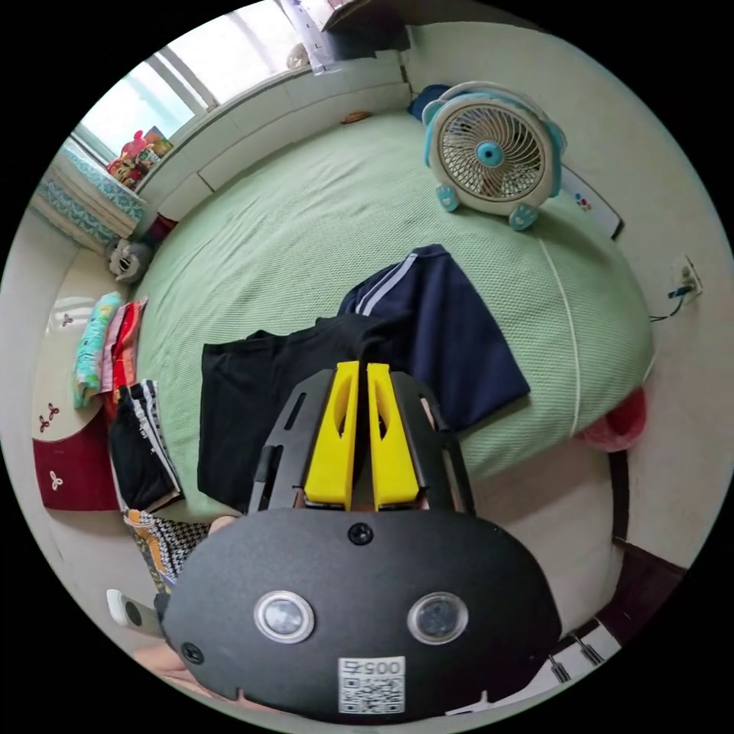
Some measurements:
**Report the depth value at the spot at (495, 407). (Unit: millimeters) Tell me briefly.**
The range from the camera to the spot at (495, 407) is 295 millimeters.

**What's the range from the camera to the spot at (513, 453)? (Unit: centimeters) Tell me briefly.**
Measured from the camera, the spot at (513, 453) is 31 centimeters away.

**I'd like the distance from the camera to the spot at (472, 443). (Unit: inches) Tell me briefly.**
The distance from the camera to the spot at (472, 443) is 12 inches.

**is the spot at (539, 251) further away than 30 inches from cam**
No.

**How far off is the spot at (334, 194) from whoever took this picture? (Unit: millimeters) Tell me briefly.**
The spot at (334, 194) appears at a camera distance of 511 millimeters.

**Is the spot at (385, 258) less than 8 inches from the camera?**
No.

